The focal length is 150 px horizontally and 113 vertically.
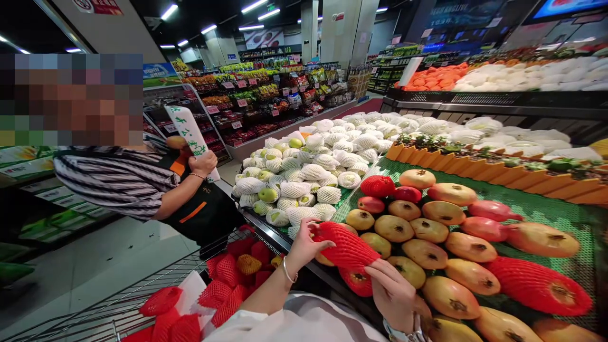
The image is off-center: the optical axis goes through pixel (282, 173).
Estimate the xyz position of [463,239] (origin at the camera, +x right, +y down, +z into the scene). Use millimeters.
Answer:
(472, 229, 391)

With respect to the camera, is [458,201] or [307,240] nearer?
[307,240]

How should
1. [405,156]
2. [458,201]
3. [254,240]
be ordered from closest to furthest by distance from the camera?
[458,201] → [405,156] → [254,240]

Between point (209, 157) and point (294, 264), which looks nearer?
point (294, 264)

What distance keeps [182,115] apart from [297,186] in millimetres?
545

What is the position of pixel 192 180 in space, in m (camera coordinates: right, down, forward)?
(-0.385, 0.038, 0.629)

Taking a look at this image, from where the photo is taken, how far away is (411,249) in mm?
395

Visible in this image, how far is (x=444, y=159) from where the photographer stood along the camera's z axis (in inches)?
21.66

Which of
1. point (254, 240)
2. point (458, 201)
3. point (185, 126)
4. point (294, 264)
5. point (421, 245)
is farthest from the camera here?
point (254, 240)

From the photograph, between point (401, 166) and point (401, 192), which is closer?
point (401, 192)

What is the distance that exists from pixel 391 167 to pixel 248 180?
63.4 cm

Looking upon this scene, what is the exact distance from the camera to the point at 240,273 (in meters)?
0.69

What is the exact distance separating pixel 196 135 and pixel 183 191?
295 millimetres

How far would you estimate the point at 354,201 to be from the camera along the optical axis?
0.60 metres

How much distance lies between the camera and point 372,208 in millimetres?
495

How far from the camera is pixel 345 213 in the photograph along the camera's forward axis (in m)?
0.56

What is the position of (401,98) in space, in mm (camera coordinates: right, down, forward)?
(1701, -1426, 2154)

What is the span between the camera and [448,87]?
5.806 feet

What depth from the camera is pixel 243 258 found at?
754 millimetres

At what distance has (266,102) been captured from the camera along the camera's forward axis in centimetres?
263.5

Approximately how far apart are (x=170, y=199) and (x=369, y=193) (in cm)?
72.2

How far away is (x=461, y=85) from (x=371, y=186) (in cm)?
243.7

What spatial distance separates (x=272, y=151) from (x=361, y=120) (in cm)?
73.1
